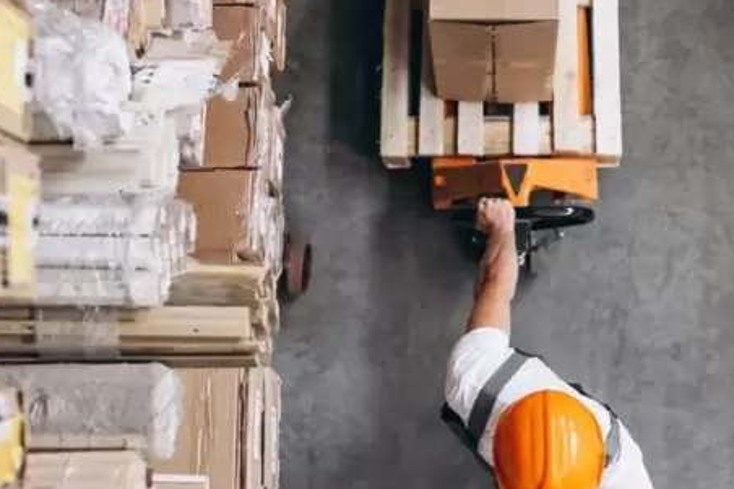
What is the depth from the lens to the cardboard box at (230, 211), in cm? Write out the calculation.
Edge pixels: (181, 198), (279, 198)
Real size across the view ≈ 27.5 cm
Size in the image = 279 - 181 = 98 px
Focal length ≈ 1110 px
Distance = focal length × real size / size in the image = 1110 × 27.5 / 98 = 311.5 cm
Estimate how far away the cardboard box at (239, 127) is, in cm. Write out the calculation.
Edge pixels: (241, 87), (241, 167)
Real size across the view ≈ 23.1 cm
Size in the image = 167 - 87 = 80 px
Distance = focal length × real size / size in the image = 1110 × 23.1 / 80 = 320.5 cm
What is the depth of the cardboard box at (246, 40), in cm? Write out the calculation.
Edge pixels: (243, 5), (243, 83)
Real size across the view ≈ 22.9 cm
Size in the image = 83 - 5 = 78 px
Distance = focal length × real size / size in the image = 1110 × 22.9 / 78 = 325.9 cm
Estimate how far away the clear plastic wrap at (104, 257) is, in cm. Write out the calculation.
Edge pixels: (34, 249), (194, 249)
Real size across the view ≈ 33.5 cm
Size in the image = 194 - 34 = 160 px
Distance = focal length × real size / size in the image = 1110 × 33.5 / 160 = 232.4 cm
